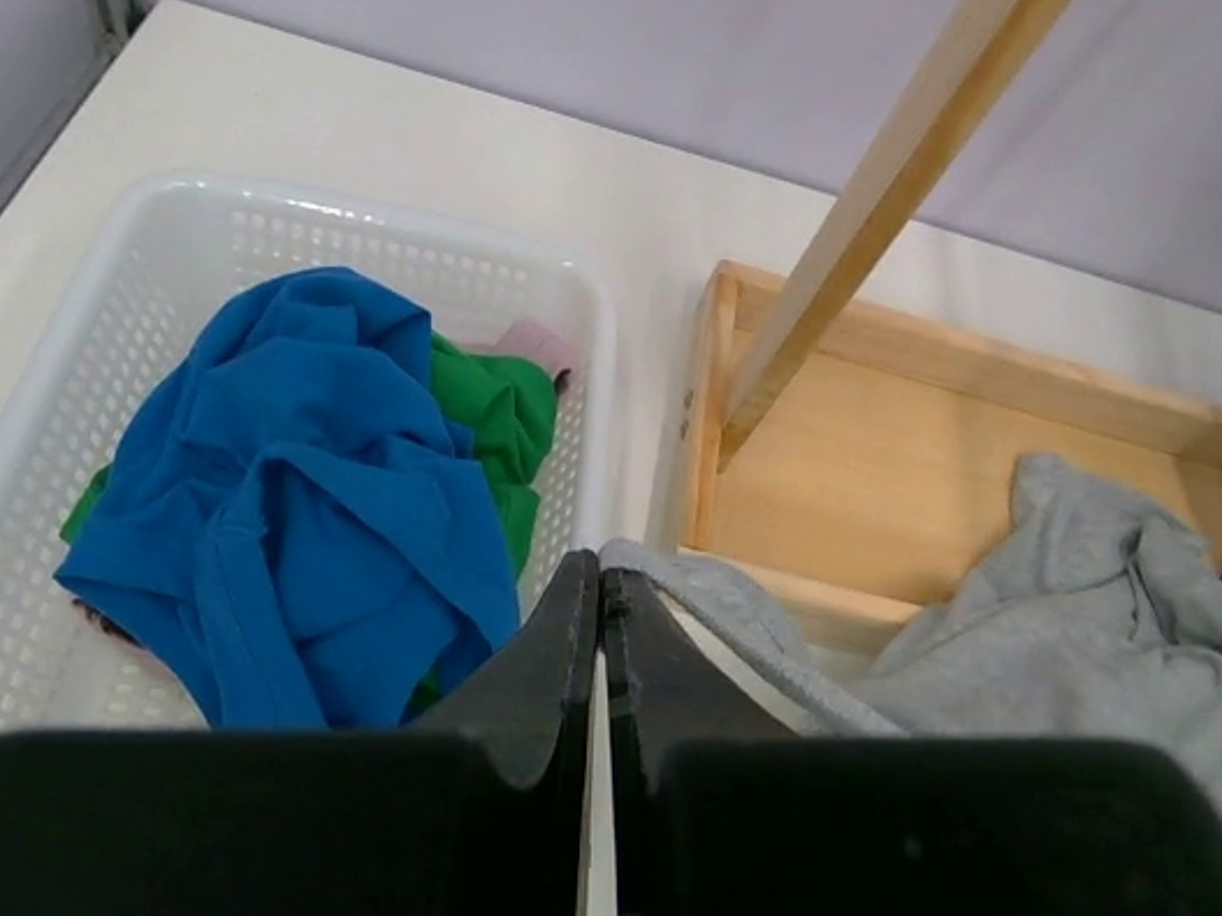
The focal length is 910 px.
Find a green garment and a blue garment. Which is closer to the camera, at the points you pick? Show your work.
Green garment: at (495, 395), depth ≈ 44.8 cm
Blue garment: at (295, 539), depth ≈ 35.6 cm
Compare the depths: 35.6 < 44.8
Answer: blue garment
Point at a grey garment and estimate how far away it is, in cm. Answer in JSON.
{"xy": [1093, 627], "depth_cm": 54.9}
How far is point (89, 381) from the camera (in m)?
0.42
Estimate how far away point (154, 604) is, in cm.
37.7
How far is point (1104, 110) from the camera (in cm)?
65.4
